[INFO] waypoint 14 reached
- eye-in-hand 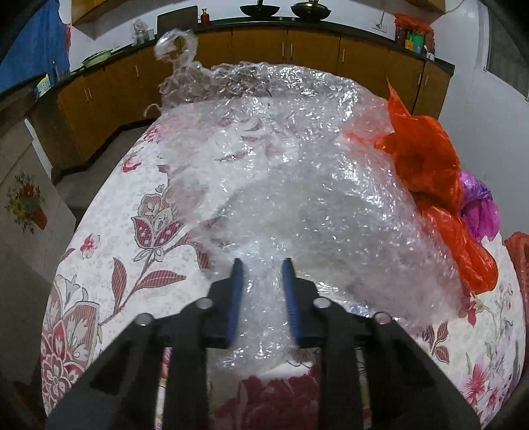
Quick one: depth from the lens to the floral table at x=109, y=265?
around 0.130 m
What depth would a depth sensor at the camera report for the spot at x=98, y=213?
around 0.166 m
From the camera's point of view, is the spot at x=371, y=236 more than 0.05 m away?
yes
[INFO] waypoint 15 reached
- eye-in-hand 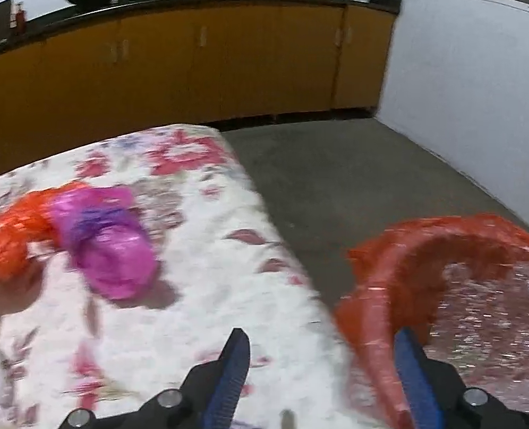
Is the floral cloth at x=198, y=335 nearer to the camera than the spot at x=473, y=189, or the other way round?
the floral cloth at x=198, y=335
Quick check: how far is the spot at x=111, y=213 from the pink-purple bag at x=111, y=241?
around 0.020 m
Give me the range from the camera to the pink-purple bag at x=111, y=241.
around 0.202 m
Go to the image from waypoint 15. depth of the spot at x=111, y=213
around 0.208 m
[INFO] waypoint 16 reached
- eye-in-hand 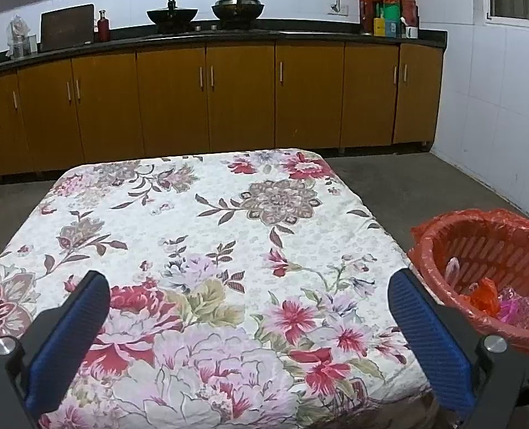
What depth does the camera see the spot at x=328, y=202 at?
around 0.537 m
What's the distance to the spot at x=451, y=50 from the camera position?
around 1.786 m
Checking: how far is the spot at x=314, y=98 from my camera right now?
around 1.882 m
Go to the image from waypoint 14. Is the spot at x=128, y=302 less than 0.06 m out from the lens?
no
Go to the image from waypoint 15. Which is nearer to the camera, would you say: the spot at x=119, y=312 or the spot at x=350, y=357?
the spot at x=350, y=357
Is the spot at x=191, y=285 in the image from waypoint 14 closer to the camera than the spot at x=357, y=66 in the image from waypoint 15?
yes
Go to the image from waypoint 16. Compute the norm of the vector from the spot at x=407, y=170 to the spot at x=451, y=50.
around 0.873 m
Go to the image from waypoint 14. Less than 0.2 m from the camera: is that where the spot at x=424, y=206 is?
yes
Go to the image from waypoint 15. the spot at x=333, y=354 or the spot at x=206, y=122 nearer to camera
the spot at x=333, y=354
